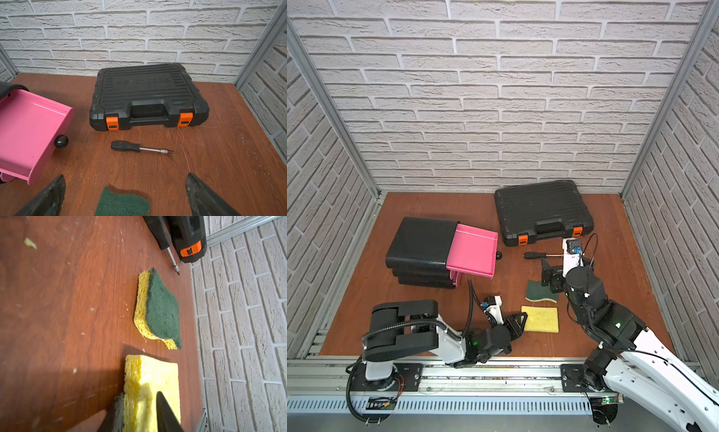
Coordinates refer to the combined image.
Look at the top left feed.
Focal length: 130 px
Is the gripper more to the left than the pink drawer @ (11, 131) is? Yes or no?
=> No
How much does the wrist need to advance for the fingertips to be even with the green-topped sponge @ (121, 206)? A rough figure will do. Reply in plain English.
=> The remaining forward travel before the fingers are even with the green-topped sponge @ (121, 206) is 0.09 m.
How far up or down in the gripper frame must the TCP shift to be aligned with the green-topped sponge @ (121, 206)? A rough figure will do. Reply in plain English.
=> In the eye-in-hand camera, the up/down gap between the gripper's aim and the green-topped sponge @ (121, 206) is 0.21 m down.
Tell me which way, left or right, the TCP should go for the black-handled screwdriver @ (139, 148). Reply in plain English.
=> To line up with the black-handled screwdriver @ (139, 148), the gripper must shift right.
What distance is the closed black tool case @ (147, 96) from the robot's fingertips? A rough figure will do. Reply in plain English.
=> The separation between the fingertips and the closed black tool case @ (147, 96) measures 0.34 m.
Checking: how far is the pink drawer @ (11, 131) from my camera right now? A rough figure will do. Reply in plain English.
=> From the viewpoint of this photo, the pink drawer @ (11, 131) is 0.29 m away.
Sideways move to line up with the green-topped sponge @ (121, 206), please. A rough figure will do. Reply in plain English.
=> The lateral offset of the green-topped sponge @ (121, 206) from the gripper fingertips is 0.01 m to the left.
